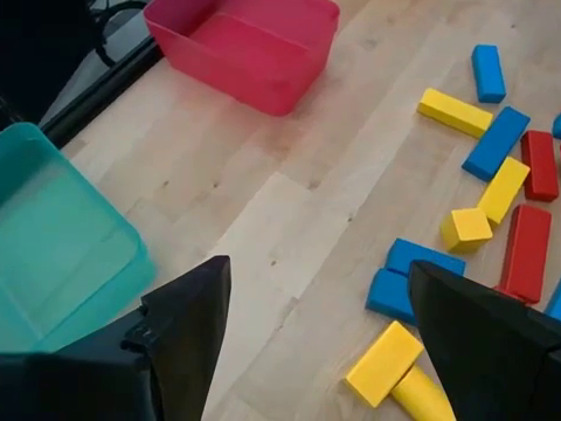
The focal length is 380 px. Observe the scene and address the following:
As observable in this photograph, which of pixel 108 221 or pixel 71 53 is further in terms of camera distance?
pixel 71 53

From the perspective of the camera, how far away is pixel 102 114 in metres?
0.428

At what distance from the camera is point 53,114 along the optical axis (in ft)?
4.790

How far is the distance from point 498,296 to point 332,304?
25.9 cm

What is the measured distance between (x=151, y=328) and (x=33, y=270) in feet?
1.156

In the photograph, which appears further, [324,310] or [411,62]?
[411,62]

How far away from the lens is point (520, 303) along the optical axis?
0.075m

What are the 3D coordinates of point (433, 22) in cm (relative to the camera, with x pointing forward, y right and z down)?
(48.1, 19.5, -24.0)

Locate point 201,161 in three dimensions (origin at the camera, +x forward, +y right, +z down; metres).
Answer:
(0.397, -0.082, -0.050)

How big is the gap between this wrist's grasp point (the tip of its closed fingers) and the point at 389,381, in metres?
0.210

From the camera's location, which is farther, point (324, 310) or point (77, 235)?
point (77, 235)

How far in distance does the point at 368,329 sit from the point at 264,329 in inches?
3.48

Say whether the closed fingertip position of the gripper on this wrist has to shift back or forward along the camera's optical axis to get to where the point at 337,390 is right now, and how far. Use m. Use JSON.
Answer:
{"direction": "forward", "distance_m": 0.191}

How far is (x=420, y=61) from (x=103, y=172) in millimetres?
382

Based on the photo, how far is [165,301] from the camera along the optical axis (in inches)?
3.07

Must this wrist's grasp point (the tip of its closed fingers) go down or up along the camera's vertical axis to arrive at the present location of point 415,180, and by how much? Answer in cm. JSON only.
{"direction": "up", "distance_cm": 5.0}

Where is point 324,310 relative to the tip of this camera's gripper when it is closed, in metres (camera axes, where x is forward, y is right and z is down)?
(0.219, 0.026, 0.067)

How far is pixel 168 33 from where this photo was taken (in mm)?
393

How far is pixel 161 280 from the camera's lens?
13.51 inches

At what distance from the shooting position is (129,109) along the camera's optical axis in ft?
1.407

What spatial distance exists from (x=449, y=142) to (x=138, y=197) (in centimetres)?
32.8

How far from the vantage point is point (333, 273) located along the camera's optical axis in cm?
34.2

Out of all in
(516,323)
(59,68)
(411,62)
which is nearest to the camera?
(516,323)

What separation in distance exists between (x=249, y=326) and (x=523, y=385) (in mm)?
278

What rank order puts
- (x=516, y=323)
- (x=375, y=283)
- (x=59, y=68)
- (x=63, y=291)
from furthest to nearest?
1. (x=59, y=68)
2. (x=63, y=291)
3. (x=375, y=283)
4. (x=516, y=323)

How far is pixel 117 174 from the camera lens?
0.393 m

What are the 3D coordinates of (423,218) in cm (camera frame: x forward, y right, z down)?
(36.4, 13.8, 0.7)
